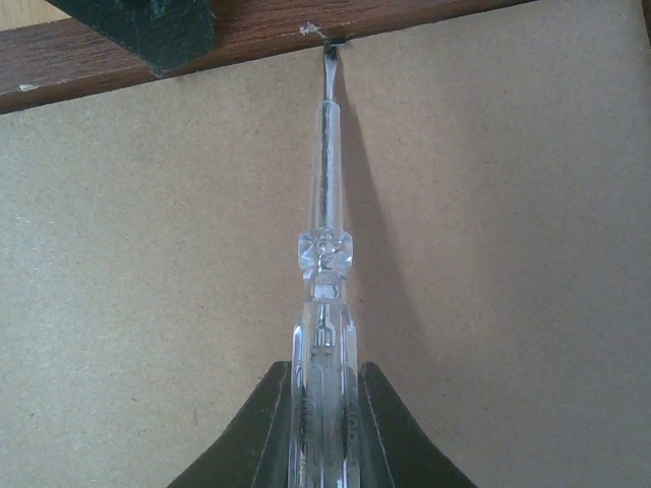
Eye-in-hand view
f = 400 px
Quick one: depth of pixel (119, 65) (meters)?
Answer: Its depth is about 0.101 m.
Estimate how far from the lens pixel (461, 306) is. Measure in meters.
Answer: Roughly 0.119 m from the viewpoint.
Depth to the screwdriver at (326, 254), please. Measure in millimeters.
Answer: The camera is 93 mm from the screwdriver at (326, 254).
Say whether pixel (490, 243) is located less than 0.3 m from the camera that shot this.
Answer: Yes
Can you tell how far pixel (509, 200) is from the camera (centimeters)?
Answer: I'd estimate 12.0 cm.
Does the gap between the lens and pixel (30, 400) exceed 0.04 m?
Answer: Yes
